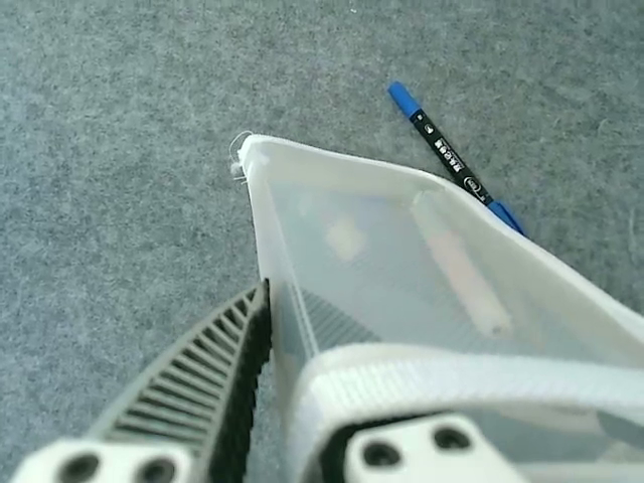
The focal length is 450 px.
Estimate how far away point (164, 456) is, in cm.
7.3
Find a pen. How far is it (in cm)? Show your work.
Location: (450, 155)
Endpoints: (389, 86), (503, 221)
Size in the image = √((503 - 389)² + (221 - 86)²) = 177 px
Physical size ≈ 11.8 cm
Depth = focal length · physical size / size in the image = 450 · 11.8 / 177 = 30.0 cm
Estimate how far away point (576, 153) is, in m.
0.308
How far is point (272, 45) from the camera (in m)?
0.323
